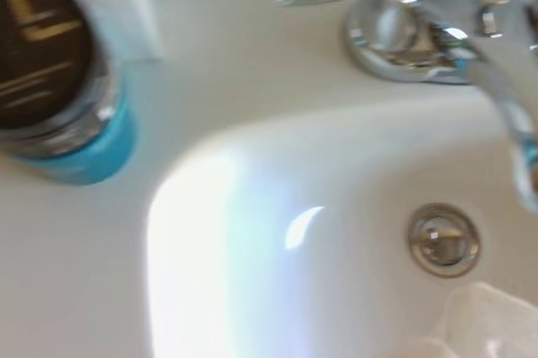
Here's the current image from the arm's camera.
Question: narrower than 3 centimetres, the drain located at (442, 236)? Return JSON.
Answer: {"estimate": false}

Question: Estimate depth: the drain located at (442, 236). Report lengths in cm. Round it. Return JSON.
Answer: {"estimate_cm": 48}

